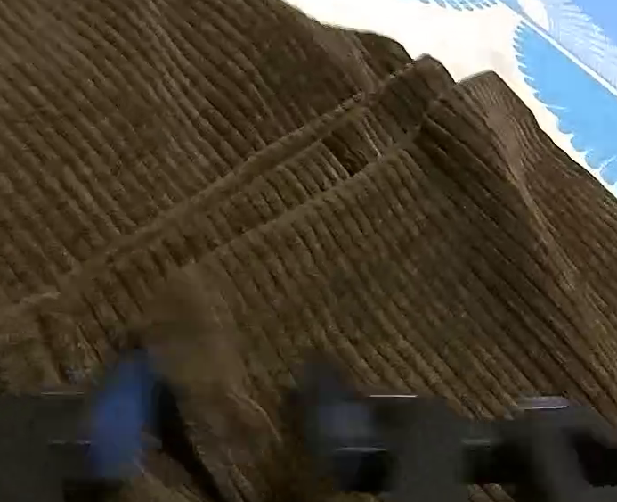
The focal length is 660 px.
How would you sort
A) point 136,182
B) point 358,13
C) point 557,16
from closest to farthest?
point 136,182 < point 358,13 < point 557,16

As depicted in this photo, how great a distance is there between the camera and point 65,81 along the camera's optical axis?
20.3 centimetres

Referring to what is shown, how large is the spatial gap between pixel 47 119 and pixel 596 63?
470 millimetres

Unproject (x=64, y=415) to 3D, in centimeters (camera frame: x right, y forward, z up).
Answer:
(-3.4, 8.7, -2.3)

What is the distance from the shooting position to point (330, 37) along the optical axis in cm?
25.1

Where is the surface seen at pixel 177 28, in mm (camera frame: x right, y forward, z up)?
(-47, 231, 81)

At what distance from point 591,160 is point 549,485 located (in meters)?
0.359

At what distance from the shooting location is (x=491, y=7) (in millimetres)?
485

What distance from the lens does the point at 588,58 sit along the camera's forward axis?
0.509 meters

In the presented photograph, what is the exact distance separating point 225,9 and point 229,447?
17.1cm

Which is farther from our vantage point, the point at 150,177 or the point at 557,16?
the point at 557,16

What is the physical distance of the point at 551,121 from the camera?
0.398 metres

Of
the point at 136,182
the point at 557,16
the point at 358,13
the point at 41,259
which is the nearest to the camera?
the point at 41,259

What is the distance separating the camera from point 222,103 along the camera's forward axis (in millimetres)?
222

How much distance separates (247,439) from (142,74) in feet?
0.437

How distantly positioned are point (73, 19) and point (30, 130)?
2.15 inches

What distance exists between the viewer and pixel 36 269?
16.6cm

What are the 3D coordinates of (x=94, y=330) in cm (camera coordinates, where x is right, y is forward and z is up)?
(-5.0, 15.0, -1.9)

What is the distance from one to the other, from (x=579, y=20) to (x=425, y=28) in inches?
9.99

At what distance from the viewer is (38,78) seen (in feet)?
0.654

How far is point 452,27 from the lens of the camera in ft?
1.400
